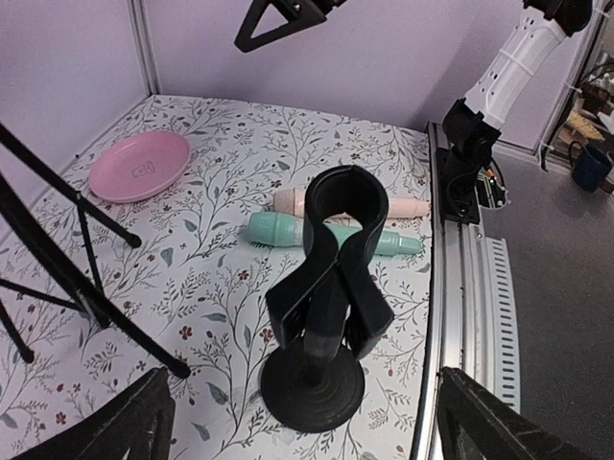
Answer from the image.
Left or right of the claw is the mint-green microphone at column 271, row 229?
left
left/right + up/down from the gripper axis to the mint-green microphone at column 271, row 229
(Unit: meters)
0.042 meters left, 0.095 meters down
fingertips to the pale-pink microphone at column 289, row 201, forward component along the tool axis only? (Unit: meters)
0.351 meters
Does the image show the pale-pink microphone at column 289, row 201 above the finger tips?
yes
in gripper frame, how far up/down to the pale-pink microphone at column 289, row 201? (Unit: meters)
0.074 meters down
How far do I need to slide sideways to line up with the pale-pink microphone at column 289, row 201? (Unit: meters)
0.022 meters left
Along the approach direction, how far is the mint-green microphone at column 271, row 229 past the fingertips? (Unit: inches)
12.2 inches
